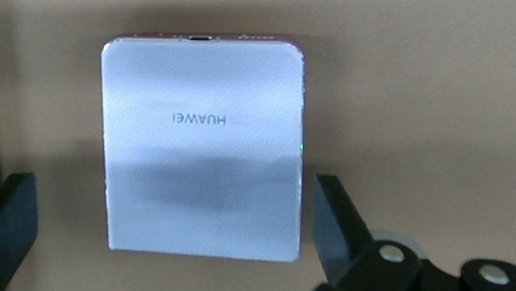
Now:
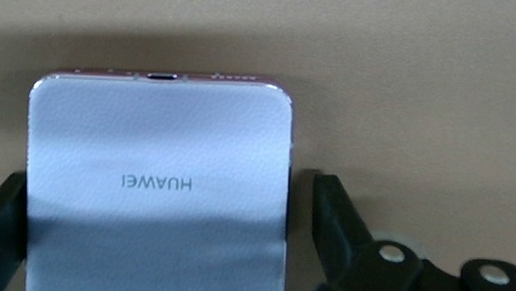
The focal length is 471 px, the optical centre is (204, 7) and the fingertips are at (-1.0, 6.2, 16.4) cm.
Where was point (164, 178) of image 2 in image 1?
[204, 115]
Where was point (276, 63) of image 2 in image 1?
[293, 24]
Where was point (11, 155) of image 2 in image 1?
[91, 102]
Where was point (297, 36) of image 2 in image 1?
[309, 1]
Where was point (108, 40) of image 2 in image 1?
[157, 11]
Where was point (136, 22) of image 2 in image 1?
out of view
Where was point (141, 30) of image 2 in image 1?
[182, 2]
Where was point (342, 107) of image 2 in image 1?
[352, 58]
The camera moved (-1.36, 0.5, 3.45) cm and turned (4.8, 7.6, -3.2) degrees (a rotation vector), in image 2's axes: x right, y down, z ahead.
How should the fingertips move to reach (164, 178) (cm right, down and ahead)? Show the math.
Match in image 1: (204, 115)
Lens distortion: small
Without the rotation = (204, 115) rotated by (-4.8, -7.6, 3.2) degrees = (133, 157)
Disparity in x = 133 - 164 = -31 px
Pixels from centre = 133 - 204 = -71 px
Depth = (focal length * move right - pixels from centre * move ahead) / disparity = (471 * (-1.36) - (-71) * 3.45) / (-31) = (-640.56 - (-244.95)) / (-31) = -395.61 / (-31) = 12.8 cm
Right of the camera = (x - centre x) * depth / focal length = (164 - 204) * 12.8 / 471 = -1.1 cm
Down from the camera = (y - centre y) * depth / focal length = (178 - 7) * 12.8 / 471 = 4.6 cm
Offset = (right, down, depth) - fingertips = (-1.1, 4.6, 12.8) - (-1.0, 6.2, 16.4) = (-0.1, -1.6, -3.6) cm
Is that point where the fingertips would close? no
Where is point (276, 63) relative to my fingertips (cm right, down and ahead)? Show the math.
Match in image 1: (293, 24)
Lens distortion: small
Without the rotation = (293, 24) rotated by (-4.8, -7.6, 3.2) degrees = (228, 66)
Disparity in x = 228 - 276 = -48 px
Pixels from centre = 228 - 204 = 24 px
Depth = (focal length * move right - pixels from centre * move ahead) / disparity = (471 * (-1.36) - 24 * 3.45) / (-48) = (-640.56 - 82.8) / (-48) = -723.36 / (-48) = 15.1 cm
Right of the camera = (x - centre x) * depth / focal length = (276 - 204) * 15.1 / 471 = 2.3 cm
Down from the camera = (y - centre y) * depth / focal length = (63 - 7) * 15.1 / 471 = 1.8 cm
Offset = (right, down, depth) - fingertips = (2.3, 1.8, 15.1) - (-1.0, 6.2, 16.4) = (3.3, -4.4, -1.3) cm
Is that point where the fingertips would close? no
